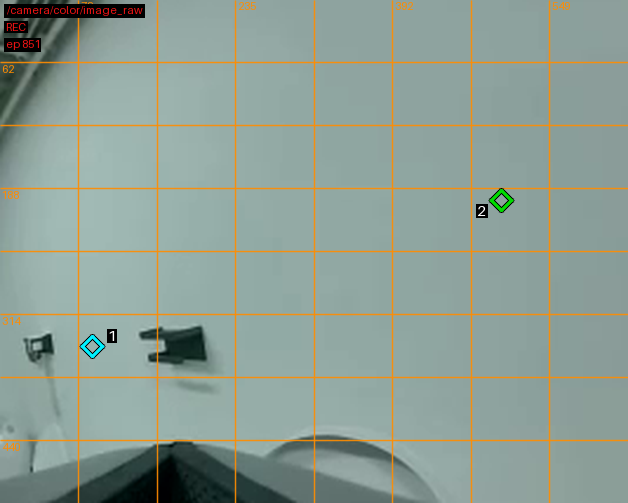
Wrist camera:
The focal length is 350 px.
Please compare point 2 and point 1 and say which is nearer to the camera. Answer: point 2
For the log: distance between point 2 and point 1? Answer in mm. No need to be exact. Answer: approx. 1366 mm
